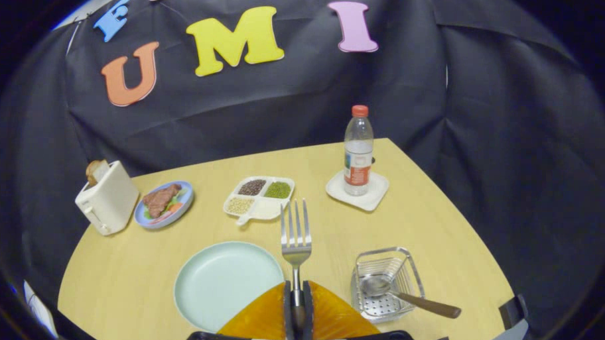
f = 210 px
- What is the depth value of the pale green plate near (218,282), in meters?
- Around 0.304 meters.
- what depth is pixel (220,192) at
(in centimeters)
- Estimated at 58.0 centimeters.
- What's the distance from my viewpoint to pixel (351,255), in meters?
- Its depth is about 0.341 meters.
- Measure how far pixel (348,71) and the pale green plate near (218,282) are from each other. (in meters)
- Around 0.882 meters.
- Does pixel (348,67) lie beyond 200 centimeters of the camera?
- no
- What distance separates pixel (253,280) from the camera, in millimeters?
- 307 millimeters from the camera.
